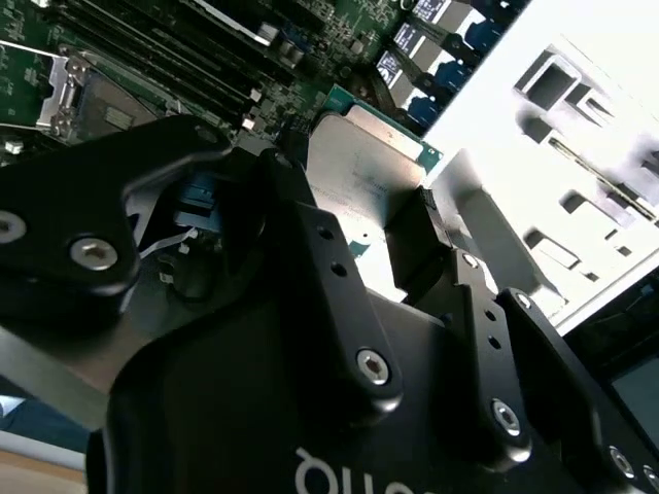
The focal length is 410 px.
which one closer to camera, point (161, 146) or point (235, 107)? It's point (161, 146).
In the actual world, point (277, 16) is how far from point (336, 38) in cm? Around 4.3cm.
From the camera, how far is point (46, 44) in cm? 28.6cm from the camera.
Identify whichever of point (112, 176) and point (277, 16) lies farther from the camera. That would be point (277, 16).
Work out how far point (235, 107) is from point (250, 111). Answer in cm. Best guess: 2.0cm.
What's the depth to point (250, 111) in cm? Maybe 29.7cm.
